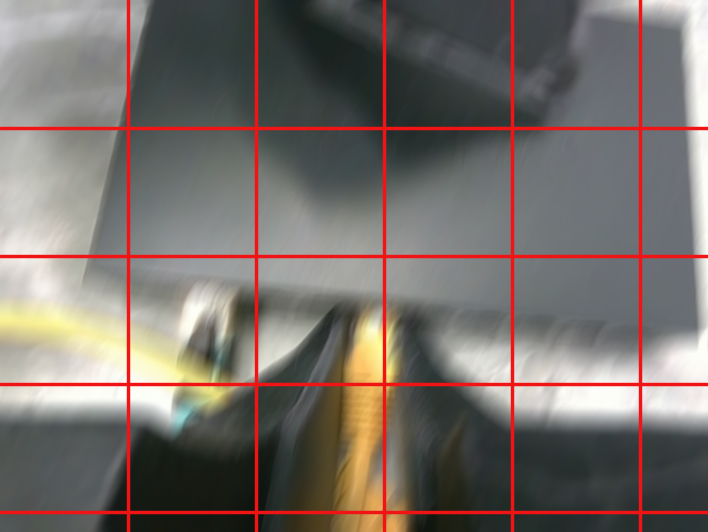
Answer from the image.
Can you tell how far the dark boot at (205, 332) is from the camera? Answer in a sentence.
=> From where the picture was taken, the dark boot at (205, 332) is about 13.6 centimetres away.
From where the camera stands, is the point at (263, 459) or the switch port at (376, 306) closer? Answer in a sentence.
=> In this photo, of the point at (263, 459) and the switch port at (376, 306), the one closer to the camera is the point at (263, 459).
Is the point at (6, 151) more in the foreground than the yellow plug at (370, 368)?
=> No.
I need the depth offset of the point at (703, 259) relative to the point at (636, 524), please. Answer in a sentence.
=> The difference in camera distance, the point at (703, 259) minus the point at (636, 524), is 13.5 centimetres.
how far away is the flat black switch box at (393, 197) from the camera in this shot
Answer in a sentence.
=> The flat black switch box at (393, 197) appears at a camera distance of 13.6 centimetres.
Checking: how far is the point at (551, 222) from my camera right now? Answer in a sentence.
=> The camera sees the point at (551, 222) at a depth of 13.5 centimetres.
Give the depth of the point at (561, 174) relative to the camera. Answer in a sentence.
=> The camera depth at the point at (561, 174) is 13.9 centimetres.
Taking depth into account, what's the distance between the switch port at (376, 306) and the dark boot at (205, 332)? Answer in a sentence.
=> A string stretched from the switch port at (376, 306) to the dark boot at (205, 332) would measure 4.4 centimetres.
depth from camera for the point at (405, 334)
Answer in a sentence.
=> Relative to the camera, the point at (405, 334) sits at a depth of 12.2 centimetres.
